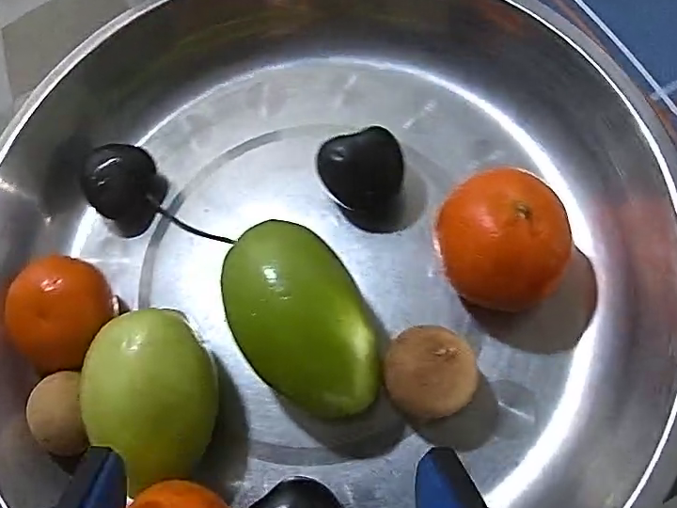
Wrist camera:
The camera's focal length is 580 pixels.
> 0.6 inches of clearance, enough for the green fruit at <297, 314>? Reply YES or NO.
NO.
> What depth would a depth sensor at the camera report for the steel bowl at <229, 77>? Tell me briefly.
Relative to the camera, the steel bowl at <229, 77> sits at a depth of 8.0 inches.
